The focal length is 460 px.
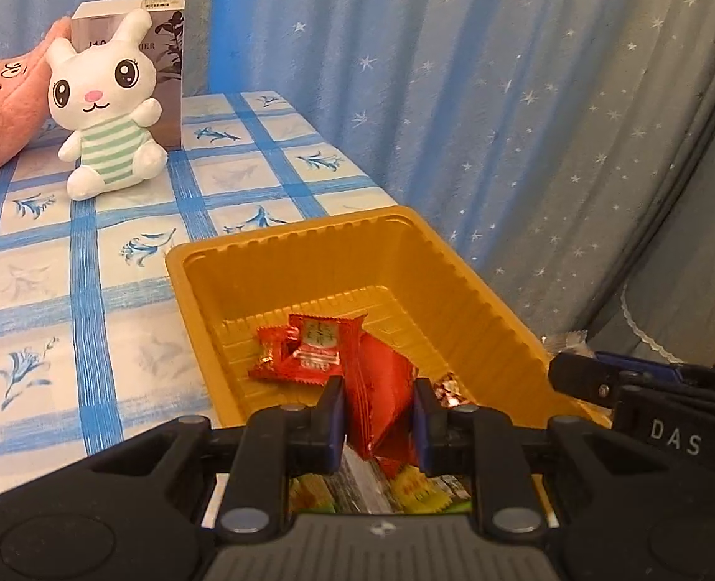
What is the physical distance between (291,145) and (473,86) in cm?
43.8

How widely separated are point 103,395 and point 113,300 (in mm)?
93

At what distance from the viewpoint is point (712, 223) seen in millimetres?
829

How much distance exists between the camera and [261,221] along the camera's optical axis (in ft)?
1.502

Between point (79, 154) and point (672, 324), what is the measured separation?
1.259 metres

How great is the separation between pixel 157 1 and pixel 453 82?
54.0cm

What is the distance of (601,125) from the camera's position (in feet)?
3.109

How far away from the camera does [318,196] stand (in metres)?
0.507

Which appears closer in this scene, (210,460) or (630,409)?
(210,460)

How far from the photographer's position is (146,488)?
6.6 cm

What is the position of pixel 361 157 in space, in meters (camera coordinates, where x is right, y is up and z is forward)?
(0.007, 0.251, 0.853)

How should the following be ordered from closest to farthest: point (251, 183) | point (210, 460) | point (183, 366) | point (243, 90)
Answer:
point (210, 460) < point (183, 366) < point (251, 183) < point (243, 90)

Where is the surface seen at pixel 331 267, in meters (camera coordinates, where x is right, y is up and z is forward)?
(-0.022, 0.019, 0.389)

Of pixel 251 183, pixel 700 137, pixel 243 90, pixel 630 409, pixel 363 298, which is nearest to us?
pixel 630 409

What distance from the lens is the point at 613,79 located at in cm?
86.8

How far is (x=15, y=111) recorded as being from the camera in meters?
0.407

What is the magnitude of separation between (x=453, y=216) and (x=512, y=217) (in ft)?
0.605

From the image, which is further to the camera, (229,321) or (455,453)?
(229,321)

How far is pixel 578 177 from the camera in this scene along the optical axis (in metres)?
1.048

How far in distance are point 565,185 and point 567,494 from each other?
115.0cm

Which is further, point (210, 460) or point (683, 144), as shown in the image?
point (683, 144)

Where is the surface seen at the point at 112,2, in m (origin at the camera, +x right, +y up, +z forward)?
(-0.297, 0.336, 0.417)

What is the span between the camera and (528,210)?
44.27 inches
